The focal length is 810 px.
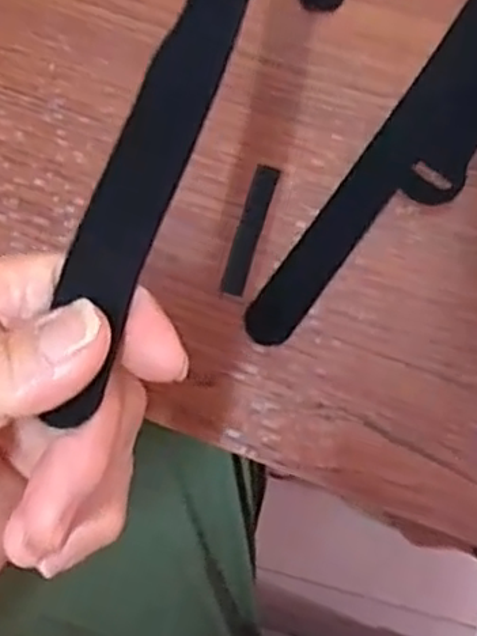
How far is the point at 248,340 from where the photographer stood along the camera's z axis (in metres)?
0.319

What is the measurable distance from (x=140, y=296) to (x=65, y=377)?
29mm

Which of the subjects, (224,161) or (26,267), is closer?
(26,267)

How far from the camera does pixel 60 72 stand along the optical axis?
1.143 feet

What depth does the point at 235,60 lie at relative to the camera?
1.115 feet

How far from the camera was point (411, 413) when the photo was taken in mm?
314

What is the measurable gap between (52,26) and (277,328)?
0.536 ft

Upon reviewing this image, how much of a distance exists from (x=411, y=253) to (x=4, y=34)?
0.645ft

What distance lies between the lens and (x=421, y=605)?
0.820 metres

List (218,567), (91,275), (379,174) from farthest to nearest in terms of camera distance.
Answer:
(218,567)
(379,174)
(91,275)

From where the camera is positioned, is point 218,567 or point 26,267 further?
point 218,567

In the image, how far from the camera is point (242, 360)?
1.044ft

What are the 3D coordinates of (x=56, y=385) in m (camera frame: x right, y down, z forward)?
(-0.043, 0.016, 0.193)

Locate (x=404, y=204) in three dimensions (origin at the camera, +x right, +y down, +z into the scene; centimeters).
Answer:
(6.8, -4.7, 33.0)

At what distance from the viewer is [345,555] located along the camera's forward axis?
0.851 meters

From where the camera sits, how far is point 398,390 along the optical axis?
317 mm

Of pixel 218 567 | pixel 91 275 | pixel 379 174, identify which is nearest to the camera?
pixel 91 275

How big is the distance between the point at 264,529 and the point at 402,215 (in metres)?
0.594

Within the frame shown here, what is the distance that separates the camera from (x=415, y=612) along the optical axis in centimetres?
82.1

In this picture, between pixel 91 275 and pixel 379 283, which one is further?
pixel 379 283

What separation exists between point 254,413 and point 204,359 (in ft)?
0.093

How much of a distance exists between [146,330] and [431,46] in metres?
0.202

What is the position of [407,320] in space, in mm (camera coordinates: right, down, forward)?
(67, 1, 323)
